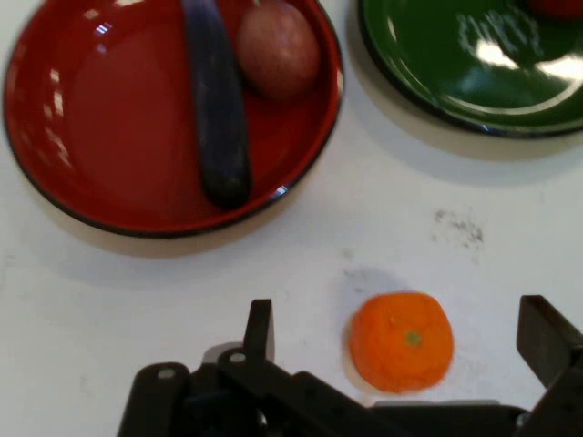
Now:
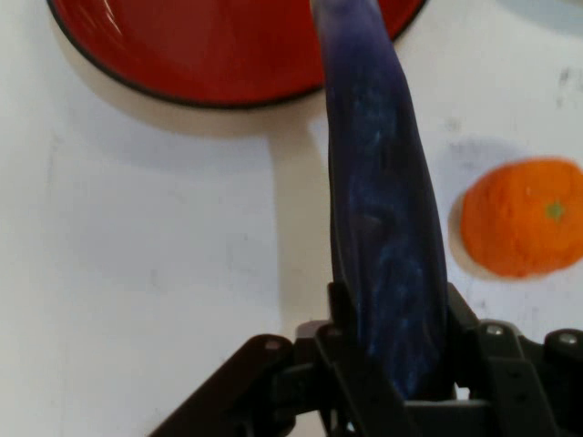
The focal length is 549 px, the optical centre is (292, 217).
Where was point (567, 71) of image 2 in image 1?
[442, 212]
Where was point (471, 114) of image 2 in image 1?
[362, 246]
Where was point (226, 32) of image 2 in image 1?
[160, 170]
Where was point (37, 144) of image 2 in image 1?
out of view
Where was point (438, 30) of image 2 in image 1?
[337, 174]
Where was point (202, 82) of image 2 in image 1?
[136, 212]
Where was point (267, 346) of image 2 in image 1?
on the gripper
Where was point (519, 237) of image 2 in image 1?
[384, 360]
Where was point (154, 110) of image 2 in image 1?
[92, 235]
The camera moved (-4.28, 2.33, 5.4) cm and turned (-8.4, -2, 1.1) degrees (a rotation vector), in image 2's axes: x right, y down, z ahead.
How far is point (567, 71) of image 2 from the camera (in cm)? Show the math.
Same point in image 1: (442, 212)
Lens distortion: small
Without the rotation = (442, 212) rotated by (8.4, 2, -1.1) degrees = (464, 127)
Parallax in x = 464 − 567 = -103 px
Pixels from centre = 464 − 292 = 172 px
Depth = (focal length × move right − pixels from centre × move ahead) ÷ parallax = (549 × (-4.28) − 172 × 5.4) ÷ (-103) = (-2349.72 − 928.8) ÷ (-103) = -3278.52 ÷ (-103) = 31.8 cm
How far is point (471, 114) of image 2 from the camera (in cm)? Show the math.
Same point in image 1: (362, 246)
Lens distortion: small
Without the rotation = (362, 246) rotated by (8.4, 2, -1.1) degrees = (382, 164)
Parallax in x = 382 − 471 = -89 px
Pixels from centre = 382 − 292 = 90 px
Depth = (focal length × move right − pixels from centre × move ahead) ÷ parallax = (549 × (-4.28) − 90 × 5.4) ÷ (-89) = (-2349.72 − 486) ÷ (-89) = -2835.72 ÷ (-89) = 31.9 cm
